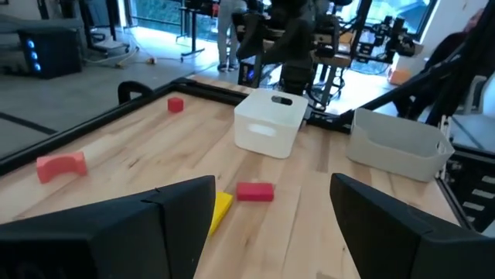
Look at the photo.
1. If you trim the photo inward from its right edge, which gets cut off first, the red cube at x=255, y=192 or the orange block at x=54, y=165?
The red cube.
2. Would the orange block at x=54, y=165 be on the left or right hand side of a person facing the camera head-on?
Right.
